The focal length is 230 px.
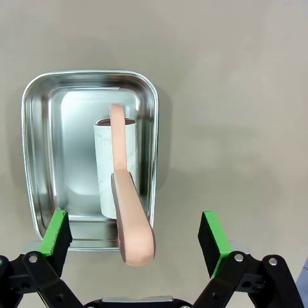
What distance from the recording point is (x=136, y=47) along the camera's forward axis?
244mm

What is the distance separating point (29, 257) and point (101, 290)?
0.288 metres

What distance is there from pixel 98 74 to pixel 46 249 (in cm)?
15.5

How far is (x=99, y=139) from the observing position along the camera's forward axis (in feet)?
0.664

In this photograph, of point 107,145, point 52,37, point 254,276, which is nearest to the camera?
point 254,276

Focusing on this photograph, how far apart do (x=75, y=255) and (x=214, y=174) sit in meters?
0.221

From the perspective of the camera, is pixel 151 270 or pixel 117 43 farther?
pixel 151 270

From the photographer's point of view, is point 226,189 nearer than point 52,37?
No

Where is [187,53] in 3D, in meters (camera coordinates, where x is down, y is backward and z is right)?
(-0.118, -0.255, 0.040)

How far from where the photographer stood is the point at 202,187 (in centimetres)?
29.8

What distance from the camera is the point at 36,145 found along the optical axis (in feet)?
0.726

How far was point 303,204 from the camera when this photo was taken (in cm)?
33.9

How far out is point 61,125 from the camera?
0.820ft

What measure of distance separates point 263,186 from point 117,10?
305 mm

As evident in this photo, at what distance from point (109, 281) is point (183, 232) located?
0.137 meters

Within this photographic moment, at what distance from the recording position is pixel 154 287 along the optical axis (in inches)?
12.98

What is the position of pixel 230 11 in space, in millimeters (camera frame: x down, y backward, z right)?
(-183, -248, 101)

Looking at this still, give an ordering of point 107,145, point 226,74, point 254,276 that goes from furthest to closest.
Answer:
point 226,74
point 107,145
point 254,276

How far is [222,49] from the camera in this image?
10.21 inches

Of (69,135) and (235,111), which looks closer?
(69,135)

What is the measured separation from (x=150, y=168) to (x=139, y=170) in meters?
0.036

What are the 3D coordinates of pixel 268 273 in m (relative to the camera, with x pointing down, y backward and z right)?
(0.050, -0.082, 0.050)

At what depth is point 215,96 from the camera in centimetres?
27.2
